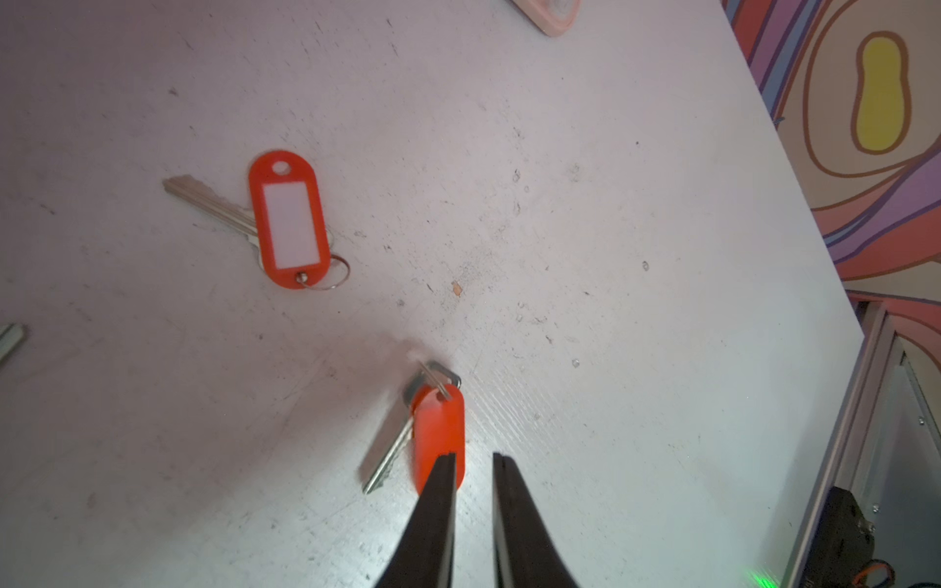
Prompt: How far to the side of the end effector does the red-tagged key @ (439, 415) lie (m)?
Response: Left: 0.013 m

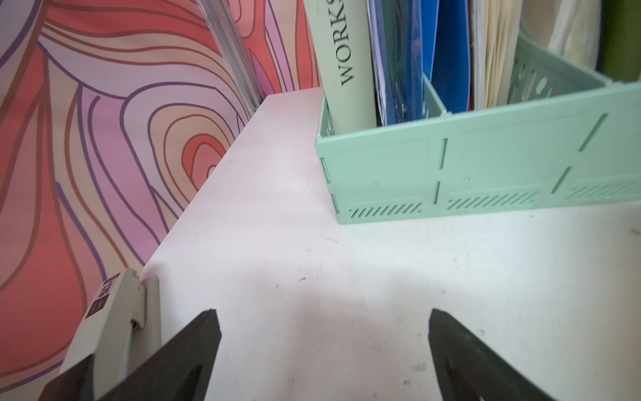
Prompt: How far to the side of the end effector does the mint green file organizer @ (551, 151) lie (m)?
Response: Right: 0.143 m

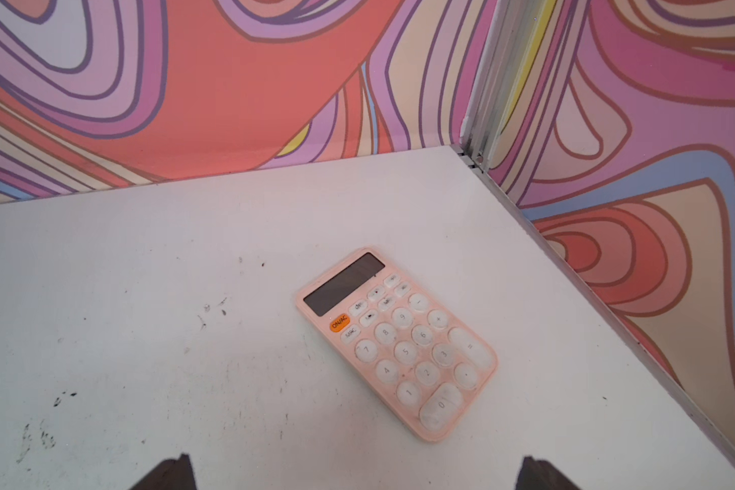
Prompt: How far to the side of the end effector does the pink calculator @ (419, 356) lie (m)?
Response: Right: 0.041 m

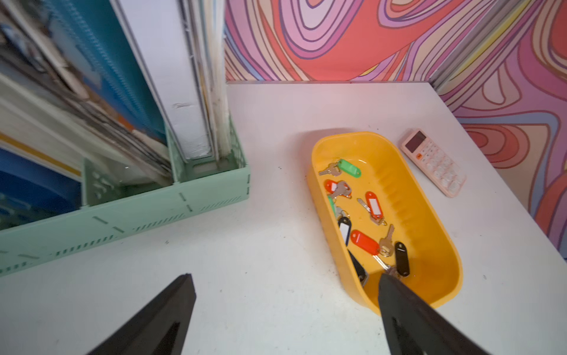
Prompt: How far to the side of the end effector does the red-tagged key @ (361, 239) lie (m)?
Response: Right: 0.126 m

